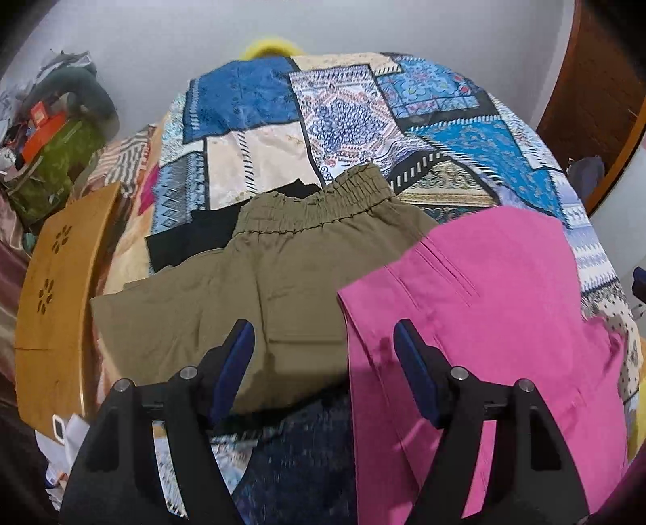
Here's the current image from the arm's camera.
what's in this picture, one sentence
Two black gripper jaws reach in over clothes, including an olive garment and a pink one, laid on a patchwork-patterned bedspread.
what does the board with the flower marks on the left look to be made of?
wood, by the look of it
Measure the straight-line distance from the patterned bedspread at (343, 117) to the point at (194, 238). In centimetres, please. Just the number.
31.3
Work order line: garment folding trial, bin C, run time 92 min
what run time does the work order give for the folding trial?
92 min
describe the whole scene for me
A patchwork-patterned cover is spread out with an olive garment with a gathered waistband, a bright pink garment and some black fabric on top. A yellowish-brown board with small dark flower marks stands at the left, near a pile of mixed items. Two black gripper jaws with blue inner pads come in from the bottom, and there's a pale wall behind.
